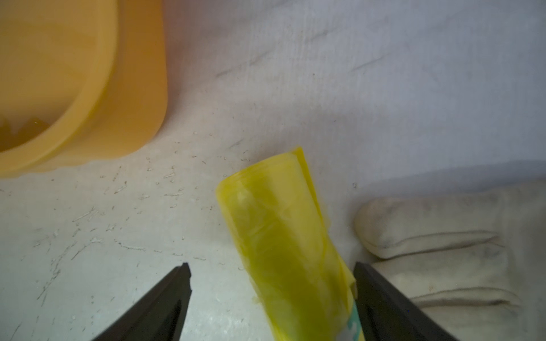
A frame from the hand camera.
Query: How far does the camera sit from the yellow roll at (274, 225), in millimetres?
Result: The yellow roll at (274, 225) lies at roughly 93 mm from the camera.
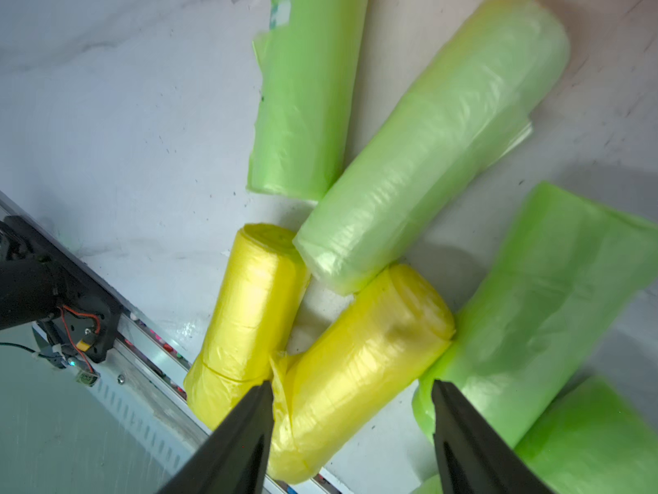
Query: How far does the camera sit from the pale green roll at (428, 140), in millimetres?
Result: The pale green roll at (428, 140) lies at roughly 117 mm from the camera.
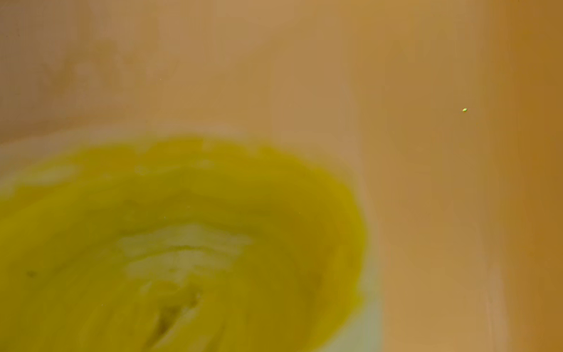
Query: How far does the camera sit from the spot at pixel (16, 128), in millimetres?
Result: The spot at pixel (16, 128) lies at roughly 115 mm from the camera.
